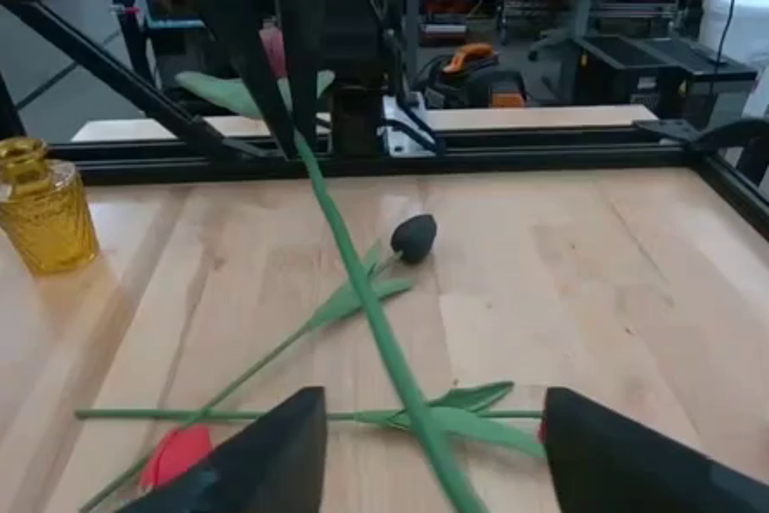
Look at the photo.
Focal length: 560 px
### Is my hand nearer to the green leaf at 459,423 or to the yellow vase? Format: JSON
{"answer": "green leaf"}

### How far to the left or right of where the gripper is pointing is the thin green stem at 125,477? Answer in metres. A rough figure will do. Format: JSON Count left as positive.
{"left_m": 0.16}

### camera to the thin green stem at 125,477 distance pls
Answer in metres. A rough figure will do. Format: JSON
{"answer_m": 0.31}

